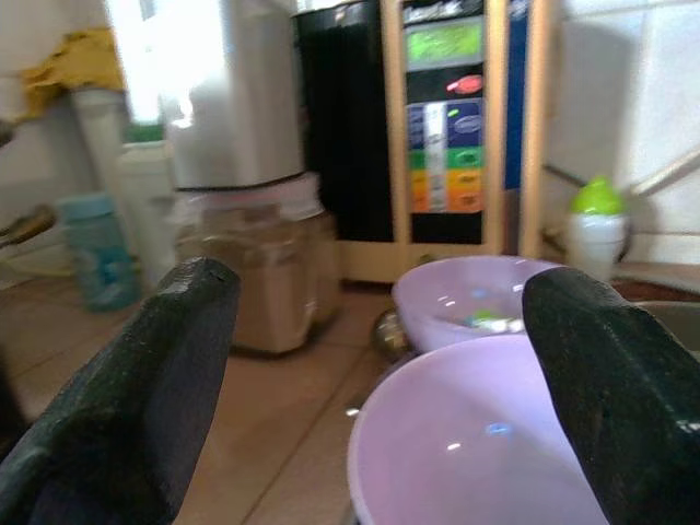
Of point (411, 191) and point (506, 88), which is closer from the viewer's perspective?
point (506, 88)

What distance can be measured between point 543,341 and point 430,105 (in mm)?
341

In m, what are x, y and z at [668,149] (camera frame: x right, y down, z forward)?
(0.346, -0.121, 0.475)

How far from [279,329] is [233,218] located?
3.84 inches

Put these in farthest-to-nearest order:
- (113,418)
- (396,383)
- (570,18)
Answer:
(570,18)
(396,383)
(113,418)

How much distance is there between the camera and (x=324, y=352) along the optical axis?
383mm

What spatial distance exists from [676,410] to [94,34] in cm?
72.4

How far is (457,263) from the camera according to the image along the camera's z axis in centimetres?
39.0

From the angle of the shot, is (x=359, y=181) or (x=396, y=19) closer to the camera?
(x=396, y=19)

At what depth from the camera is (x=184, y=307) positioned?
76mm

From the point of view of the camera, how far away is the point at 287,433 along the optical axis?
0.955ft

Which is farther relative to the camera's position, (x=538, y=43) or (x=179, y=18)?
(x=538, y=43)

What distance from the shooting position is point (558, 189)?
520mm

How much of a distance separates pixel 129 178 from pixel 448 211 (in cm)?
34.4

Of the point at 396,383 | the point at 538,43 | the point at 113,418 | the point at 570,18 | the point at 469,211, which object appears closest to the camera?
the point at 113,418

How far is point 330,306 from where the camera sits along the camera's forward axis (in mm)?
414

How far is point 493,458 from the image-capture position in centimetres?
20.6

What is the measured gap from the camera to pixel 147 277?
20.66 inches

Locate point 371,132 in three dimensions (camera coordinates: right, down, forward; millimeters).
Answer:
(19, -122, 422)

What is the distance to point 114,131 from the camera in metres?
0.612

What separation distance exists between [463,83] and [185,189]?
25.0 cm

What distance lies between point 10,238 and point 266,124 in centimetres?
23.0

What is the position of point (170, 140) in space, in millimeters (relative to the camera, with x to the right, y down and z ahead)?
(-140, -93, 340)
